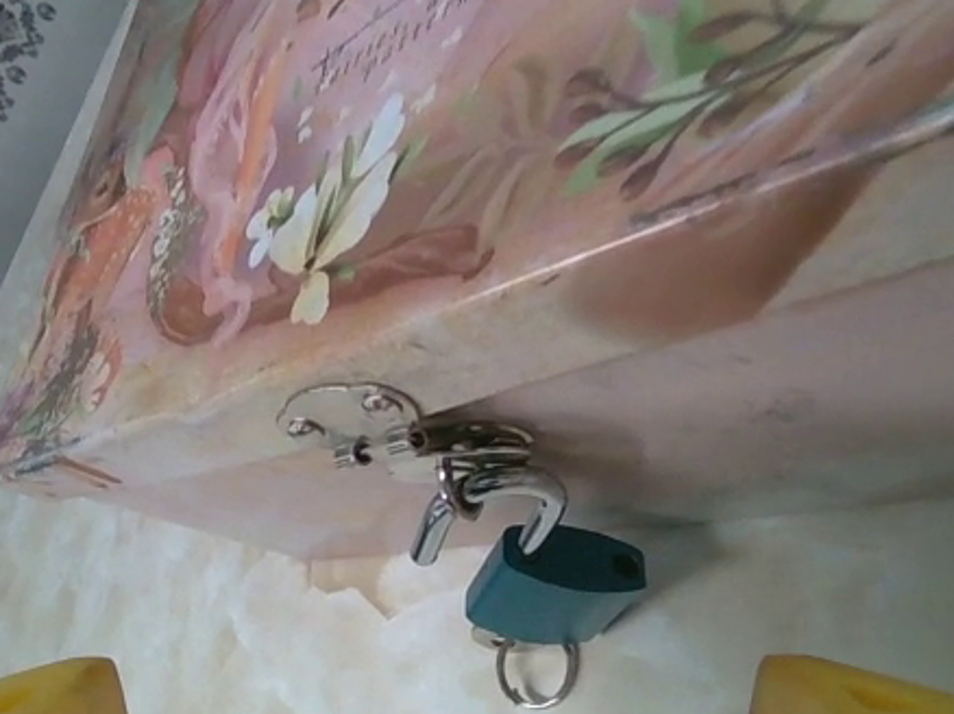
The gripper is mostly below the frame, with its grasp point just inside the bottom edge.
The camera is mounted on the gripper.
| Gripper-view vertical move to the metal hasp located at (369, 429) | up |
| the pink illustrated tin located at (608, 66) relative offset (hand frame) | 16 mm to the right; 64 mm up; 17 mm forward |
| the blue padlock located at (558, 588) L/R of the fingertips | right |
